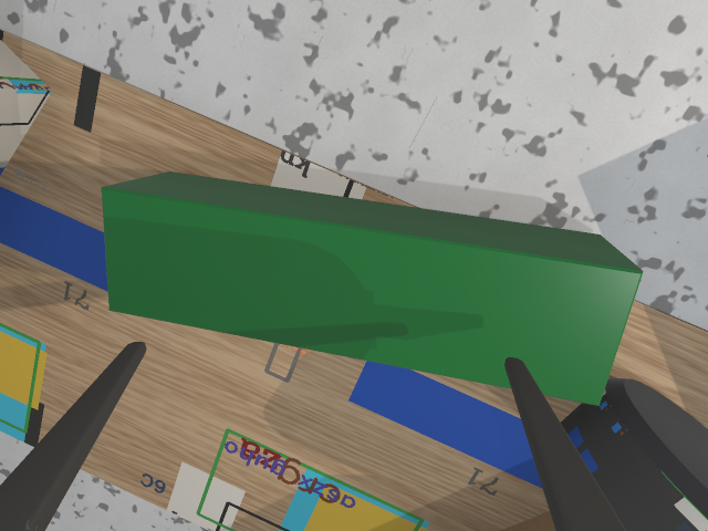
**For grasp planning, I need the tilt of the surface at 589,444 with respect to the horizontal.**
82°

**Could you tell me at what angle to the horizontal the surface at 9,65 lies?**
90°

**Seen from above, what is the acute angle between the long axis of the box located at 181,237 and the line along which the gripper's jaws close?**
4°

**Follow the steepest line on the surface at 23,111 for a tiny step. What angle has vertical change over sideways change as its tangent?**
90°

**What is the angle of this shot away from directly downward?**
21°

